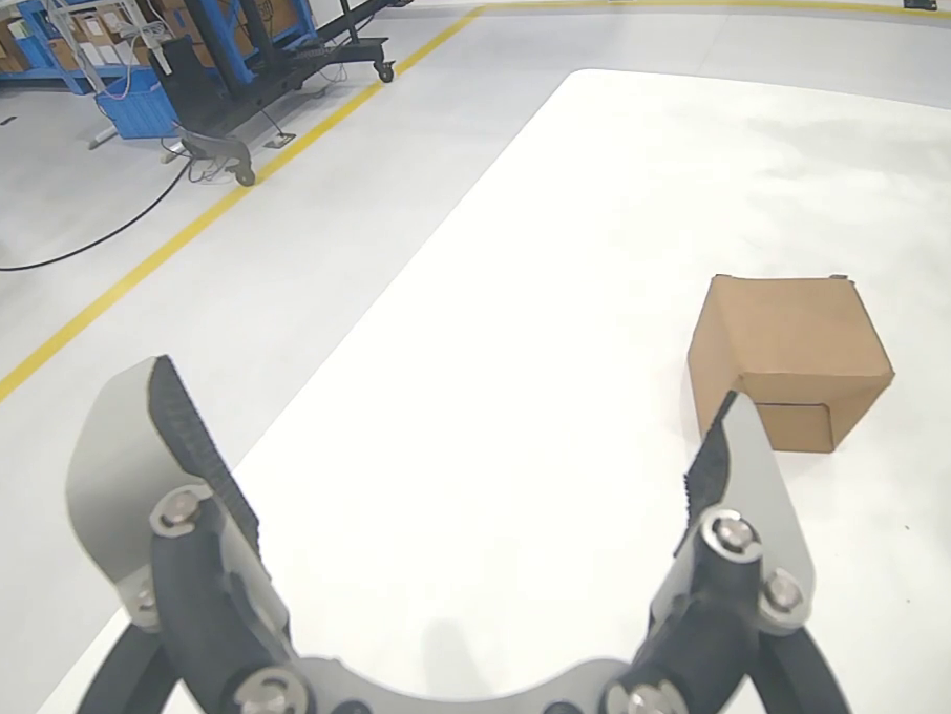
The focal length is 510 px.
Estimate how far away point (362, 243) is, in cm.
158.8
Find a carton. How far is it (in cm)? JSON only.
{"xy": [786, 359], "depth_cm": 27.9}
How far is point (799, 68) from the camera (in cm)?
191.6
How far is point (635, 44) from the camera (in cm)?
229.2
